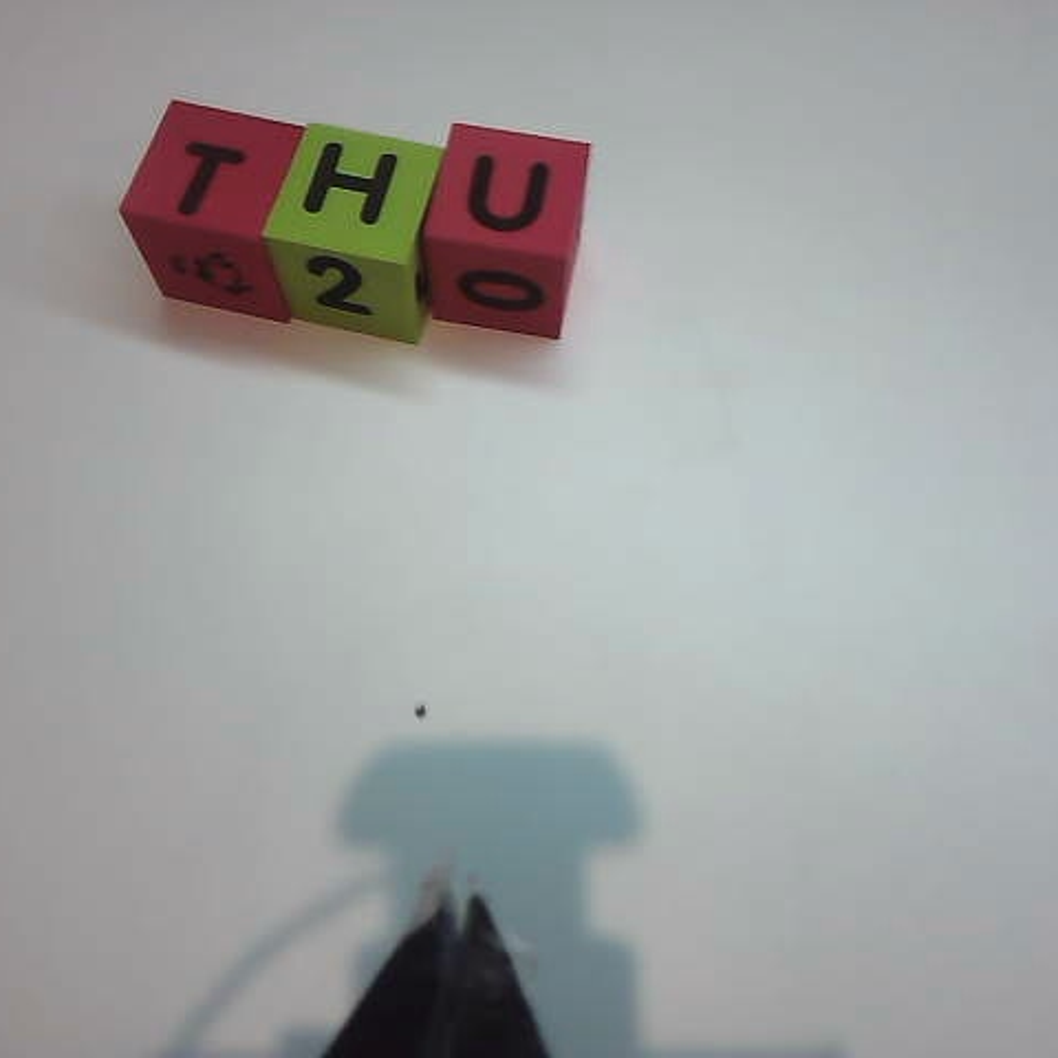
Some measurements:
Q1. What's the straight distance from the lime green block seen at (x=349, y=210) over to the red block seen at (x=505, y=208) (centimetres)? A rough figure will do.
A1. 5

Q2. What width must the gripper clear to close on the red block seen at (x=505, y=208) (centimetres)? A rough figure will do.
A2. 5

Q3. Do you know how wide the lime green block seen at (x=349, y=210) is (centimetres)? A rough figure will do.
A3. 5

